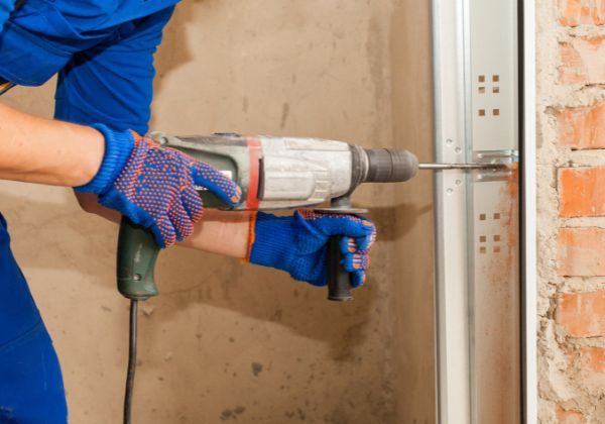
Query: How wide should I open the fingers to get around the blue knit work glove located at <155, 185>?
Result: Just about 0.095 m.
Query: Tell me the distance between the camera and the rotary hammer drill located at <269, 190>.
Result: Roughly 1.079 m.
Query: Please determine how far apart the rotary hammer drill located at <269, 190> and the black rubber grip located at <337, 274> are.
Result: The distance is about 0.187 m.
